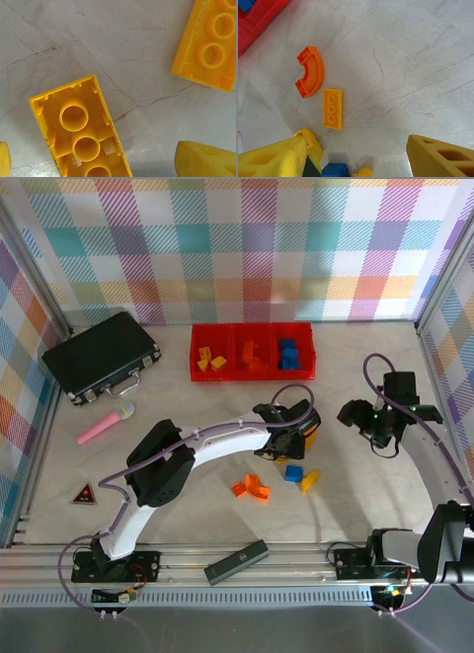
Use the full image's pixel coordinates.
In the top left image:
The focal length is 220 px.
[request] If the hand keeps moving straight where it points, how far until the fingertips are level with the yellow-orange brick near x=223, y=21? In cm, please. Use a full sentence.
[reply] The forward distance from the fingertips along the tool axis to the yellow-orange brick near x=223, y=21 is 4.5cm.
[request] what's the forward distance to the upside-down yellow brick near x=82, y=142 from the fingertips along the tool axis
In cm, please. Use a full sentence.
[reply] Looking down the gripper's axis, the fingertips are behind the upside-down yellow brick near x=82, y=142 by 1.5cm.
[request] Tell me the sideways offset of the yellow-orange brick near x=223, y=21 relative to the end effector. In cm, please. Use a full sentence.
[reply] Taken left-right from the claw, the yellow-orange brick near x=223, y=21 is located 6.8cm right.
